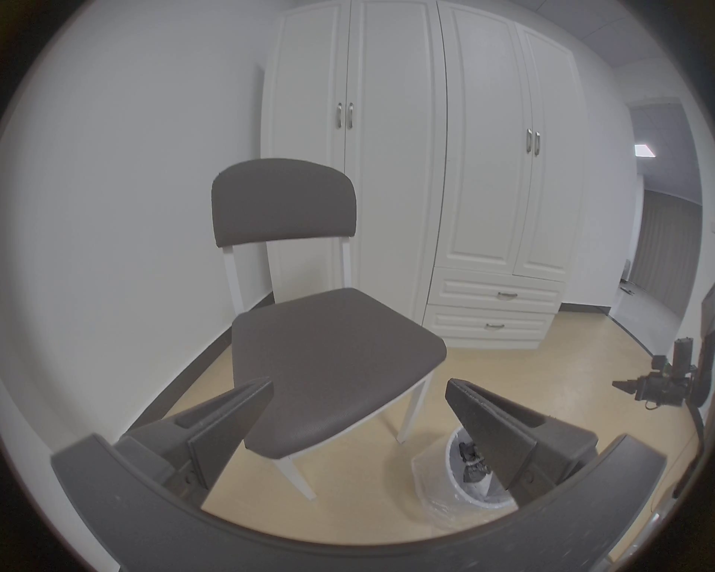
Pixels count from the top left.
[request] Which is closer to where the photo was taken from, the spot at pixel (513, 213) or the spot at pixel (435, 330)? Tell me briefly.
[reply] Pretty sure it's the spot at pixel (513, 213).
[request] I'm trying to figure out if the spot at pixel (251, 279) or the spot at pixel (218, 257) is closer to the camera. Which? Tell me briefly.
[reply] I'd say the spot at pixel (218, 257).
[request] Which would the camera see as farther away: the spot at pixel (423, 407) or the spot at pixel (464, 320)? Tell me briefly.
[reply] The farther one is the spot at pixel (464, 320).
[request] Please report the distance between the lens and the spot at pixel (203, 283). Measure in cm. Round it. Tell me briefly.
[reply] Its depth is about 75 cm.
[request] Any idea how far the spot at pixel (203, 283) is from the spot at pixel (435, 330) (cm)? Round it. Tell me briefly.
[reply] My estimate is 115 cm.
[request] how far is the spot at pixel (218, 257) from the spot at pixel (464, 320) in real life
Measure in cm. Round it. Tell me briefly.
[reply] Best guess: 127 cm.
